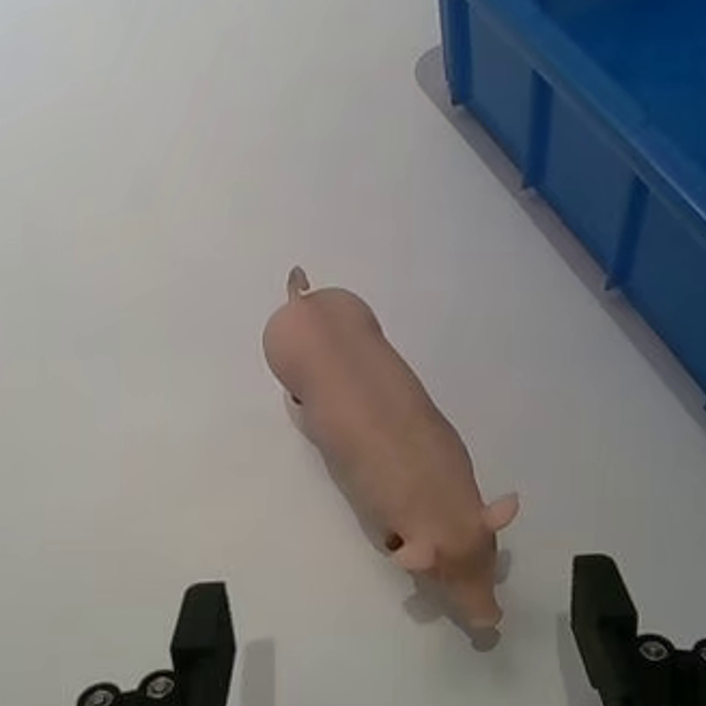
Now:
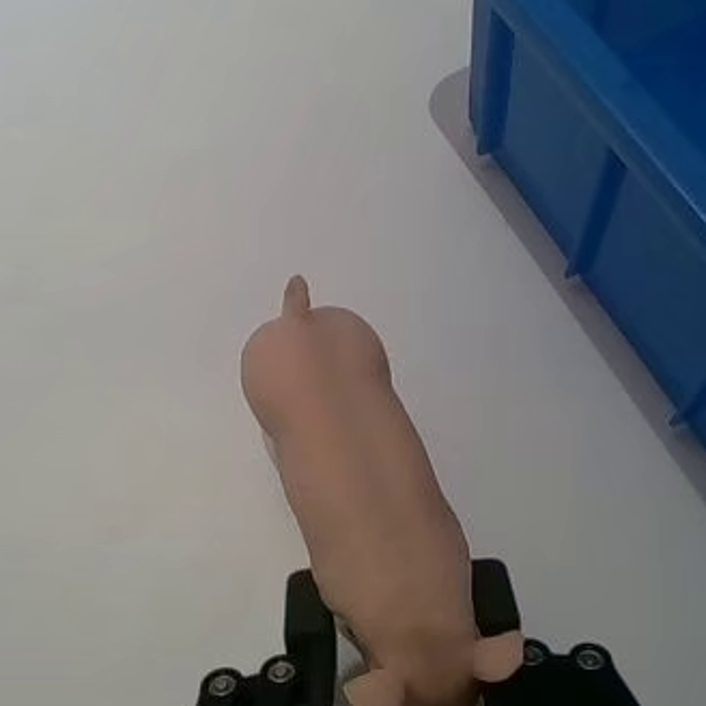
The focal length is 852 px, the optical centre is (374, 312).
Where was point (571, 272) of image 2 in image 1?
[526, 185]
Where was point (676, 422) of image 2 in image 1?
[610, 288]
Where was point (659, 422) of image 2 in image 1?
[599, 292]
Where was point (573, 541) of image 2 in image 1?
[533, 381]
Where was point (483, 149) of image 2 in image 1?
[456, 101]
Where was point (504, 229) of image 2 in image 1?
[477, 161]
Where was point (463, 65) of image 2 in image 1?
[437, 35]
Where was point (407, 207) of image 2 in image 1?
[400, 150]
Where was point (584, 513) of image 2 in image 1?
[541, 361]
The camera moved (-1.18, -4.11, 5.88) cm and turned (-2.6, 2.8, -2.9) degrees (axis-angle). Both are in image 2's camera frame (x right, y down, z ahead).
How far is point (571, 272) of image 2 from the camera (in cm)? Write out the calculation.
In image 1: (526, 185)
Lens distortion: small
With the camera's turn undone = (526, 185) rotated by (2.6, -2.8, 2.9) degrees = (492, 153)
Shift in y = 153 − 272 = -119 px
Pixels from centre = 153 − 312 = -159 px
Depth = (focal length × move down − pixels from centre × move ahead) / shift = (852 × (-4.11) − (-159) × 5.88) / (-119) = (-3501.72 − (-934.92)) / (-119) = -2566.8 / (-119) = 21.6 cm
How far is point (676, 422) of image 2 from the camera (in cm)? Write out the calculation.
In image 1: (610, 288)
Lens distortion: small
With the camera's turn undone = (610, 288) rotated by (2.6, -2.8, 2.9) degrees = (568, 261)
Shift in y = 261 − 422 = -161 px
Pixels from centre = 261 − 312 = -51 px
Depth = (focal length × move down − pixels from centre × move ahead) / shift = (852 × (-4.11) − (-51) × 5.88) / (-161) = (-3501.72 − (-299.88)) / (-161) = -3201.84 / (-161) = 19.9 cm
